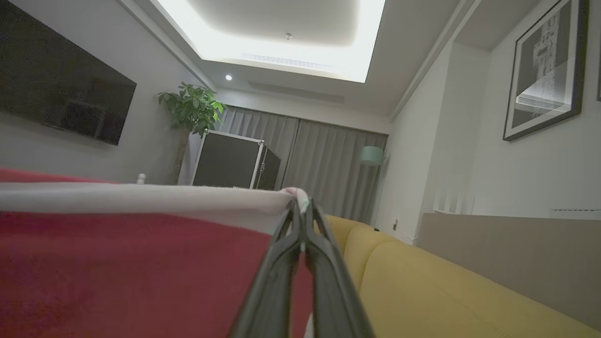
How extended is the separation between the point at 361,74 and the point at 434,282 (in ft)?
8.815

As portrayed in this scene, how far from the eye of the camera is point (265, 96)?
3.862m

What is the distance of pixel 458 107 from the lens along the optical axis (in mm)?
1613

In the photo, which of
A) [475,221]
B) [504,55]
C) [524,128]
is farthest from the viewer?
[504,55]

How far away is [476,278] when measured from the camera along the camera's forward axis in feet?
1.972

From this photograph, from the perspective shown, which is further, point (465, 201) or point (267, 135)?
point (267, 135)

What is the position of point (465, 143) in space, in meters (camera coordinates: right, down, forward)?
(1.135, -0.306, 1.578)

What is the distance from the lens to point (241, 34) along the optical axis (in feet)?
8.580

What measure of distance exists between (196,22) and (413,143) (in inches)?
107.28

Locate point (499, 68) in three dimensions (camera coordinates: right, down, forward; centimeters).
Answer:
(132.3, -79.1, 148.2)

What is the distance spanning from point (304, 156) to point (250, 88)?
147.1cm

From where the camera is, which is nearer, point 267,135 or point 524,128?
point 524,128

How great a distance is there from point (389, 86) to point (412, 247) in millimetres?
2425

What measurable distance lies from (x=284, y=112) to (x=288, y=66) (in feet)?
3.243

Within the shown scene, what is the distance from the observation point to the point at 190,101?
293.2cm

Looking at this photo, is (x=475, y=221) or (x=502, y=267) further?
(x=475, y=221)

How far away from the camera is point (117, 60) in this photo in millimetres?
2277

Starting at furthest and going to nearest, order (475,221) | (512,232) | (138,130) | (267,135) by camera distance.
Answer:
(267,135)
(138,130)
(475,221)
(512,232)

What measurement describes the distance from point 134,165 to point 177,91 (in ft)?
3.803

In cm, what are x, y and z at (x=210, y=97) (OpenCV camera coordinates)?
(-125.5, -124.2, 318.6)

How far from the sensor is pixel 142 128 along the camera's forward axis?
8.993 ft

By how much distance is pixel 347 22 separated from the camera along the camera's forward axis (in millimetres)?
2079

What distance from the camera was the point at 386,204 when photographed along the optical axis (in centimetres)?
260.7
